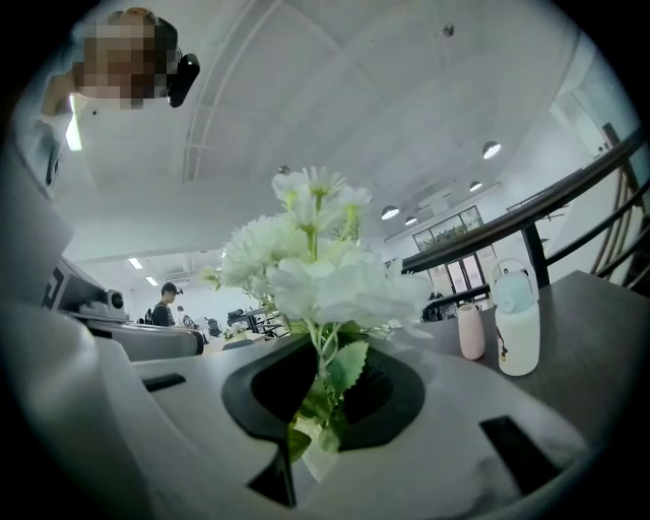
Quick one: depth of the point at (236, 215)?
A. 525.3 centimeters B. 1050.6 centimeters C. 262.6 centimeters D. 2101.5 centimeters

C

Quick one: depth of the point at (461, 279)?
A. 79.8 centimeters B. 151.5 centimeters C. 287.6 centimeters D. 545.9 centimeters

D

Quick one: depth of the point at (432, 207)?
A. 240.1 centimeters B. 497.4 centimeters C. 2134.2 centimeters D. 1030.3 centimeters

B

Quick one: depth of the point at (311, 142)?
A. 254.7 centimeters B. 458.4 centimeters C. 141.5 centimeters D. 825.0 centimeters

A

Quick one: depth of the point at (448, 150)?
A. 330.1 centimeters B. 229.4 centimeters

A

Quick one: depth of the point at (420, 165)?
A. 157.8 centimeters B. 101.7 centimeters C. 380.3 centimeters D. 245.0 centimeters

C

